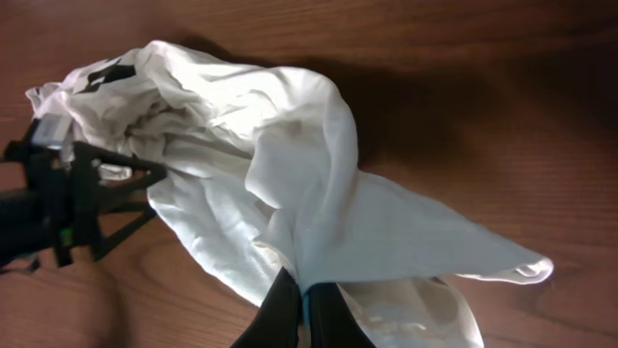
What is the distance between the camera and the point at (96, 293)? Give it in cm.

44.3 cm

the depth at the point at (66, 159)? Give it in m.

0.309 m

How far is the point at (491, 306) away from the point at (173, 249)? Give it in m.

0.355 m

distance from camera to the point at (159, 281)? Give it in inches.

15.9 in

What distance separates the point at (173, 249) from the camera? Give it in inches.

15.7 in

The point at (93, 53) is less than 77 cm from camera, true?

yep

